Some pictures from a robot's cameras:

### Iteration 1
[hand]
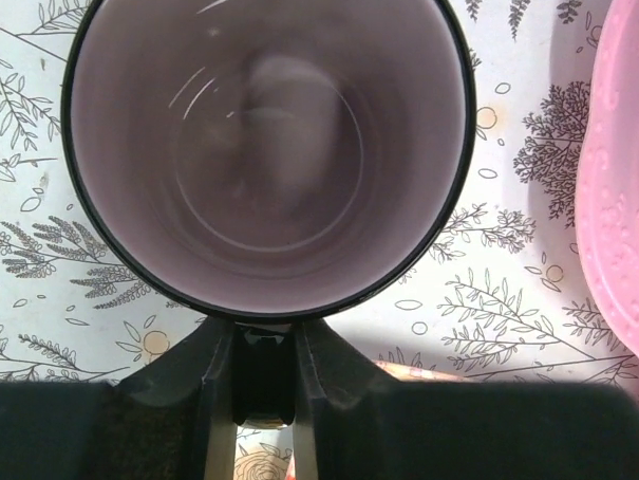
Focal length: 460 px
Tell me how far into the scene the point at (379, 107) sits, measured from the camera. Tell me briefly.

13.2 cm from the camera.

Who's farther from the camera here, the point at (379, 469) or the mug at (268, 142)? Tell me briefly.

The mug at (268, 142).


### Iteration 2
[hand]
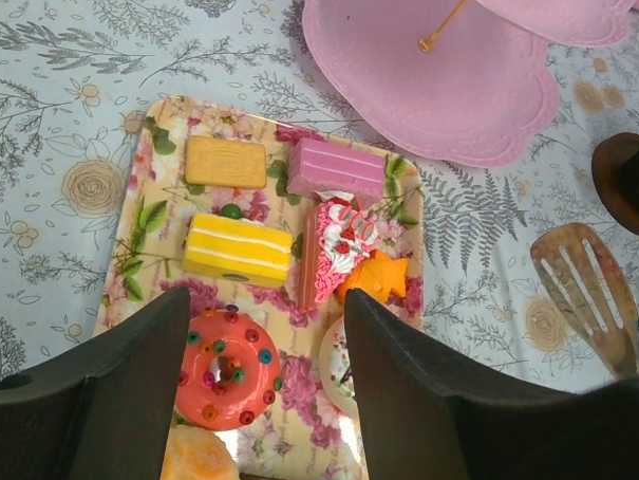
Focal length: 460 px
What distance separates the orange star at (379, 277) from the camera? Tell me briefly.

About 32.1 cm from the camera.

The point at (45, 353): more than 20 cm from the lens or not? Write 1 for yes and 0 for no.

1


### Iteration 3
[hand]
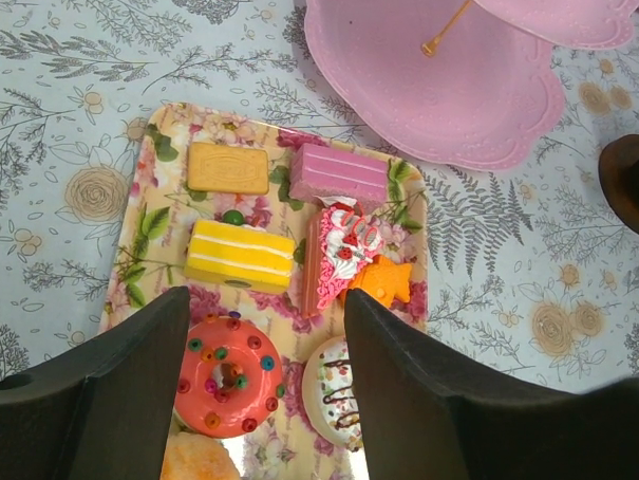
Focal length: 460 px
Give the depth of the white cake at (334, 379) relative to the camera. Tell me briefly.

It's 26.8 cm away.

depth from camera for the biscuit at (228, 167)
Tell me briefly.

I'd estimate 31.0 cm.

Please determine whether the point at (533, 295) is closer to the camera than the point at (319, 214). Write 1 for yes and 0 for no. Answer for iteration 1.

0


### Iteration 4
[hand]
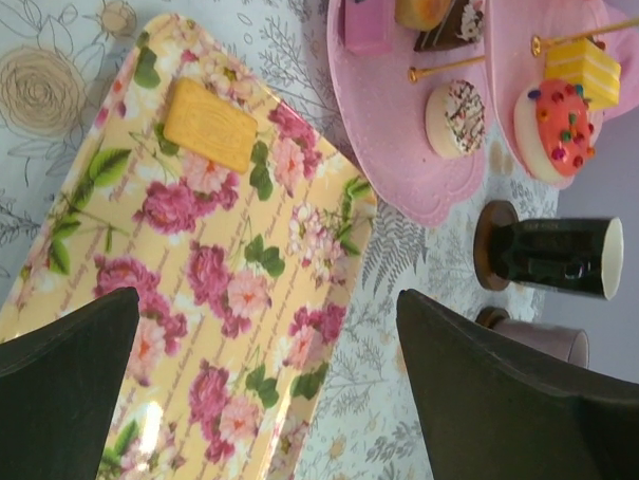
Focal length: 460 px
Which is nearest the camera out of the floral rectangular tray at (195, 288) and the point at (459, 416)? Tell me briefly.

The point at (459, 416) is closest.

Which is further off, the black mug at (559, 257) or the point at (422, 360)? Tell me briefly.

That would be the black mug at (559, 257).

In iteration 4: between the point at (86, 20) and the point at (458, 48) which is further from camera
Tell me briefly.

It would be the point at (458, 48).

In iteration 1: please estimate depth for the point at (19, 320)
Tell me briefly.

Maybe 17.2 cm.

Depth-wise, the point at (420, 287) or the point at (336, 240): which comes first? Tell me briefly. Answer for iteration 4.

Pretty sure it's the point at (336, 240).

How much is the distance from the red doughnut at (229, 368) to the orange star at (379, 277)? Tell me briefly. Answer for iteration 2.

approx 12.5 cm

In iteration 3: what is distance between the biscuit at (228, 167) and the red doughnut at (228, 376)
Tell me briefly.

Just about 14.0 cm.

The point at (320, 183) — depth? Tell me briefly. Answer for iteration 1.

Its depth is about 14.8 cm.

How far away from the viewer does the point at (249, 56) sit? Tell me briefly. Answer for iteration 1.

I'd say 13.2 cm.

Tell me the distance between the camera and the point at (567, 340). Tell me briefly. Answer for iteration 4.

That's 49.6 cm.

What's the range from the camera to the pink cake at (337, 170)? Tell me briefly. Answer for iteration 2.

It's roughly 32.0 cm from the lens.

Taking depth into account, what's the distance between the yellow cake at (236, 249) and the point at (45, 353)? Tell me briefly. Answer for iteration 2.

About 12.6 cm, straight-line.

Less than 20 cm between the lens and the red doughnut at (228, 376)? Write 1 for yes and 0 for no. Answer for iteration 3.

0

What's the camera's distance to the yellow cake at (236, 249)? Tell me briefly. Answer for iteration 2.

That's 27.3 cm.

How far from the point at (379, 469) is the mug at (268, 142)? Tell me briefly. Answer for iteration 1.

Roughly 12.3 cm in a straight line.

